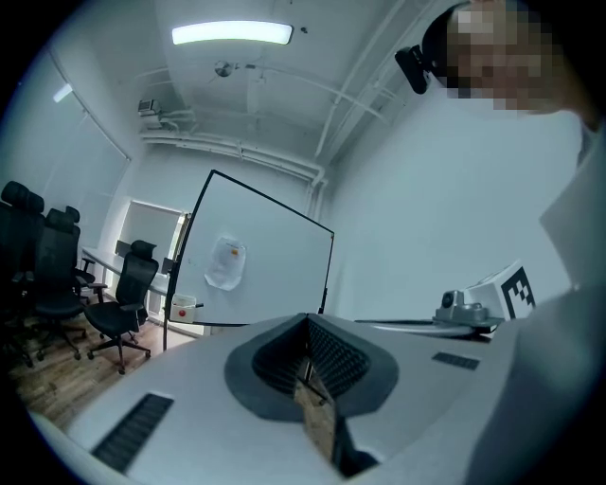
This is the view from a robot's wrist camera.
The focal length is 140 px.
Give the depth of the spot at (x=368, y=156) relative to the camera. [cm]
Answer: 157.8 centimeters.
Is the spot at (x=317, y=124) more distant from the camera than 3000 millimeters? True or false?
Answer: False.
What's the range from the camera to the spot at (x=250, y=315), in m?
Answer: 0.837 meters.
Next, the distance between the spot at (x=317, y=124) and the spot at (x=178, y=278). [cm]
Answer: 273.1 centimeters.
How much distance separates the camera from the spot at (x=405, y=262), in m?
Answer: 0.863 meters.
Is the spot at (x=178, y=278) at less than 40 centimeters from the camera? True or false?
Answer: False.
